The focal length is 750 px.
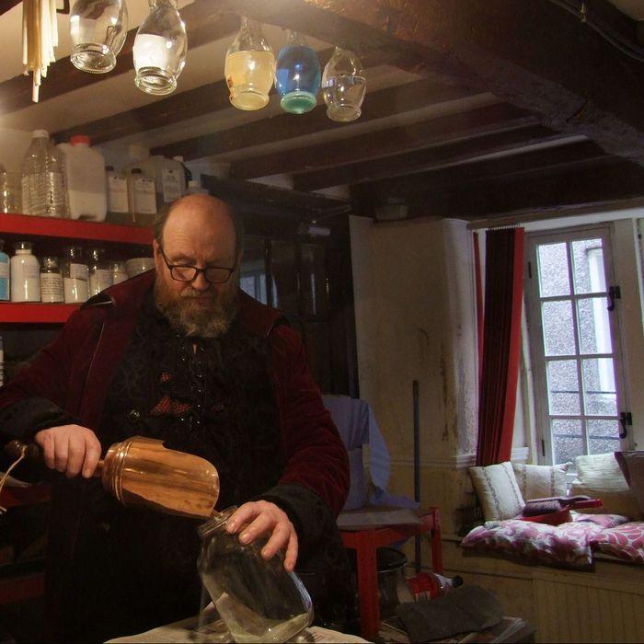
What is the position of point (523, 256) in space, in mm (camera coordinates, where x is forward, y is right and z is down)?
(3996, 1075, -352)

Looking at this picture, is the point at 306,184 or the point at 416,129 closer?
the point at 416,129

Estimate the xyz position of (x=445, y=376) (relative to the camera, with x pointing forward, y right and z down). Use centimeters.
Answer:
(394, 65, 29)

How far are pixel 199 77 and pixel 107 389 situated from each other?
1.35 m

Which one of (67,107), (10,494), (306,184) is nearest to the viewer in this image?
(10,494)

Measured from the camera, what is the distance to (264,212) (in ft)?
11.9

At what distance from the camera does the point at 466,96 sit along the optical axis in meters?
2.47

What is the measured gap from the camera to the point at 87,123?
2.74 metres

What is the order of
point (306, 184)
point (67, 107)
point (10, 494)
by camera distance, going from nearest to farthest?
point (10, 494) < point (67, 107) < point (306, 184)

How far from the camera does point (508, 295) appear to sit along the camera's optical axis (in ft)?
13.1

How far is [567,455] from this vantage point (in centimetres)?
418

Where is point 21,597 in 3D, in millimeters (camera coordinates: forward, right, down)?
(2170, -872, 800)

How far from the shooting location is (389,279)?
4125 mm

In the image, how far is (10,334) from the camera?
8.43ft

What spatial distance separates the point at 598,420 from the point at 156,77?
3342 millimetres

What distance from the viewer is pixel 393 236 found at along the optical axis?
412 centimetres

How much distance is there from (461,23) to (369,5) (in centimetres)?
26

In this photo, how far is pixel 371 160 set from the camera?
11.4 feet

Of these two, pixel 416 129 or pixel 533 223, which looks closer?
pixel 416 129

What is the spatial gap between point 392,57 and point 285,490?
92cm

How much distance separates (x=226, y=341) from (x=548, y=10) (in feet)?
3.64

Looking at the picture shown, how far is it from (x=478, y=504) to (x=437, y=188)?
167 centimetres
